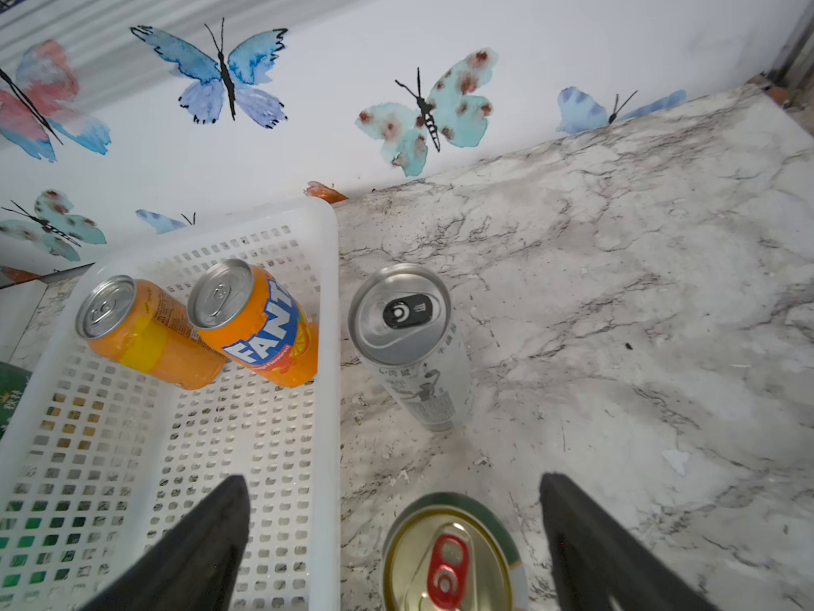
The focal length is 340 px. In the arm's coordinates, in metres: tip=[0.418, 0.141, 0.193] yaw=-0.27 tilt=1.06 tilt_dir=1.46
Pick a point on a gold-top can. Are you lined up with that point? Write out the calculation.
Gold-top can: pixel (447, 560)
Going straight down, the gripper lands at: (429, 514)
Error right in the picture ≈ 0.006 m
Error up in the picture ≈ -0.015 m
Picture right, in the arm's axes = (cos(yaw), sin(yaw)) = (cos(-0.27), sin(-0.27)) = (0.964, -0.267)
Picture up, in the arm's axes = (-sin(yaw), cos(yaw)) = (0.267, 0.964)
Move = error right · picture right + error up · picture up = 0.006 · (0.964, -0.267) + (-0.015) · (0.267, 0.964) = (0.002, -0.016) m
New position = tip + move = (0.418, 0.141) + (0.002, -0.016) = (0.420, 0.125) m
Distance to move = √(0.002² + (-0.016)²) = 0.016 m
Lined up (within 0.02 m)? 0.016 < 0.02, so yes
